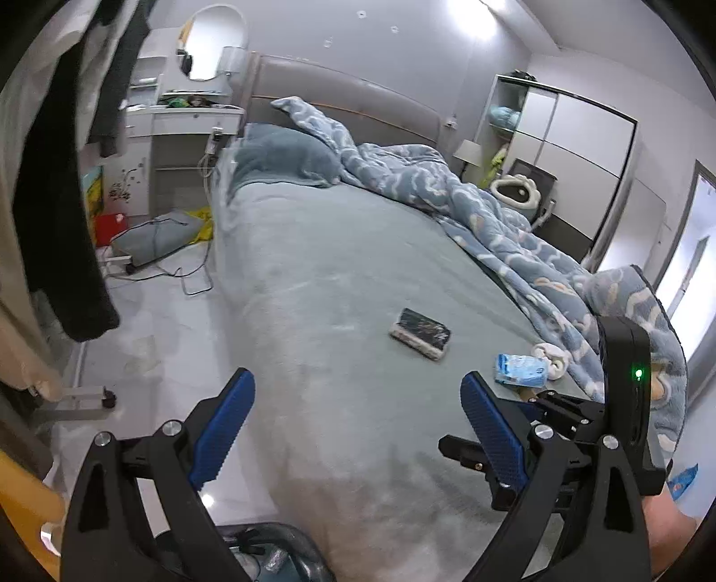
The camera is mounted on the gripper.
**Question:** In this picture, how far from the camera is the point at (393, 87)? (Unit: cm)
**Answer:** Around 159.0 centimeters.

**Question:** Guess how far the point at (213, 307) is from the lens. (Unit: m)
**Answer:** Around 0.886 meters.

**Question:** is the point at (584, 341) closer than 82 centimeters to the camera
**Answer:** Yes.

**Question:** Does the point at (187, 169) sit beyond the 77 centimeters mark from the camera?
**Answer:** Yes.

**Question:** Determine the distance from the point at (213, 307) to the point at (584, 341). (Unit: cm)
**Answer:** Around 106.7 centimeters.

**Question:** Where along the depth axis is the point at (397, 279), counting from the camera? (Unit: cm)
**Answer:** Around 47.4 centimeters.

